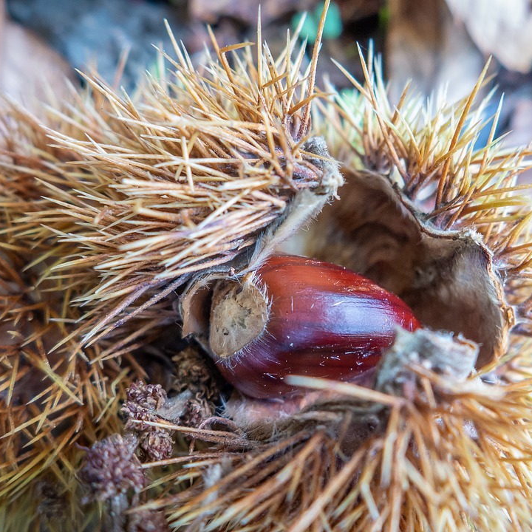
measured depth of the brown chestnut nut at pixel (x=301, y=324) = 8.4 cm
the brown chestnut nut at pixel (x=301, y=324) max extent = 2.6 cm
